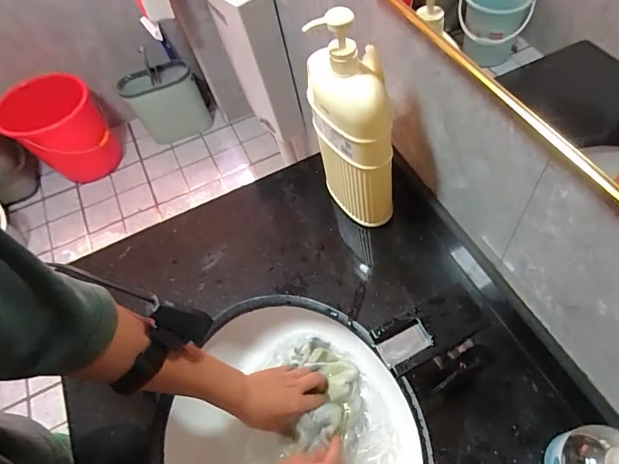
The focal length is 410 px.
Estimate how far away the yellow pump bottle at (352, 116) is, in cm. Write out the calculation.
Endpoints: (330, 9), (375, 227)
Actual span: about 30.7 cm
Apparent span = sqrt((375 - 330)^2 + (227 - 9)^2) = 223 px
Distance = focal length * actual span / apparent span = 410 * 30.7 / 223 = 56.4 cm
